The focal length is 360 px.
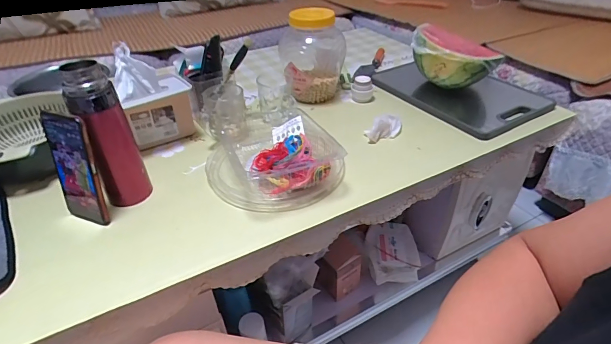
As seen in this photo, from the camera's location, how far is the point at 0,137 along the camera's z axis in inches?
26.06

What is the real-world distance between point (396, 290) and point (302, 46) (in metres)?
0.598

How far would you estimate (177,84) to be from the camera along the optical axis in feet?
2.265

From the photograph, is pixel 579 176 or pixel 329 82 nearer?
pixel 329 82

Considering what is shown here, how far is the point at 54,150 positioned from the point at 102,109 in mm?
93

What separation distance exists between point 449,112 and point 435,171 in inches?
9.39

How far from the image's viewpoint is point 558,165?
3.579ft

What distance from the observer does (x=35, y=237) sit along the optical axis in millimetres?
517

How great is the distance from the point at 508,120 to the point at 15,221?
3.003ft

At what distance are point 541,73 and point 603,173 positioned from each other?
0.434m

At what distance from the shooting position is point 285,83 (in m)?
0.777

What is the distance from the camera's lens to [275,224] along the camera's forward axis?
20.55 inches

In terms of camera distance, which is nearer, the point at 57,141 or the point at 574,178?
the point at 57,141

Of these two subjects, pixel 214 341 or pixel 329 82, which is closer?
pixel 214 341

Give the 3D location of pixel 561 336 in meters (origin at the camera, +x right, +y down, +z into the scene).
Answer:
(0.175, 0.112, 0.243)

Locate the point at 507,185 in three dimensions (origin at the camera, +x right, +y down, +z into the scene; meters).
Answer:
(0.497, 0.033, 0.873)

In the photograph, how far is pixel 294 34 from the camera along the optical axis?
2.496ft

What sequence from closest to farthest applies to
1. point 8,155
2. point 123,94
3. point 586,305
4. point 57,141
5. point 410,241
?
point 586,305 < point 57,141 < point 8,155 < point 123,94 < point 410,241

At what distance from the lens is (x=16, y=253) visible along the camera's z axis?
0.496 m

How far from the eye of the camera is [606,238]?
0.253 metres

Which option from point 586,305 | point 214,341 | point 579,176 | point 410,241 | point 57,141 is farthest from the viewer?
point 579,176

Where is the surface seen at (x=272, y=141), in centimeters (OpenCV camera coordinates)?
(-6.4, -5.9, 68.7)

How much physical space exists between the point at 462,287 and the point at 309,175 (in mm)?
285
